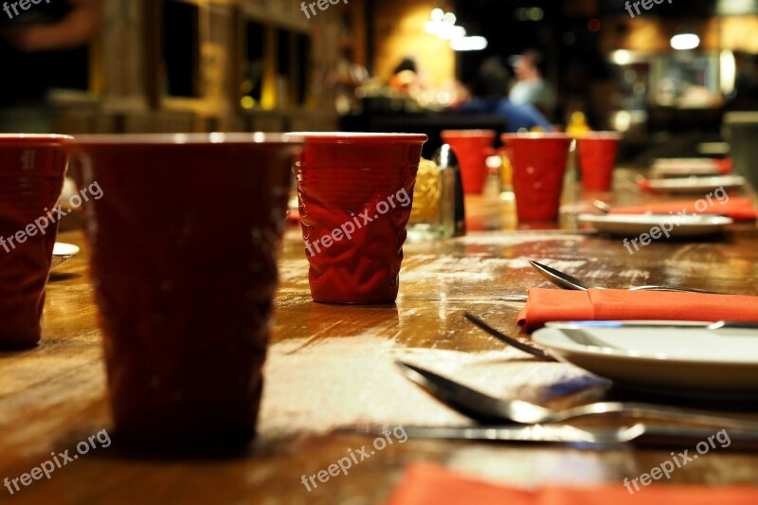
I'm about to grab the dark red cup seen at (184,276). How wide is it? Give it in metres. Number only.
=> 0.074
At what distance from the camera does the dark red cup seen at (184,276) appear? Give it in metres. Number only.
=> 0.644
wondering how long the white plate seen at (657,222) is
Give it in metres. Number only.
=> 0.151
How long is it, the dark red cup seen at (184,276)? Give it in metres. Number only.
=> 0.123
